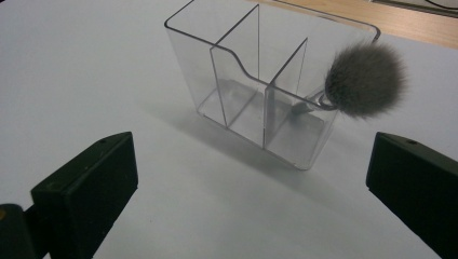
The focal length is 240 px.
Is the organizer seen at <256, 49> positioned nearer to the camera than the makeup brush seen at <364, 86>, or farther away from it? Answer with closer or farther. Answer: farther
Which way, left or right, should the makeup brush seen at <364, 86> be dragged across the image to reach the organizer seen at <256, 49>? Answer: left
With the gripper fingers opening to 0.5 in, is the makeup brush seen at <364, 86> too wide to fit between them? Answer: Yes
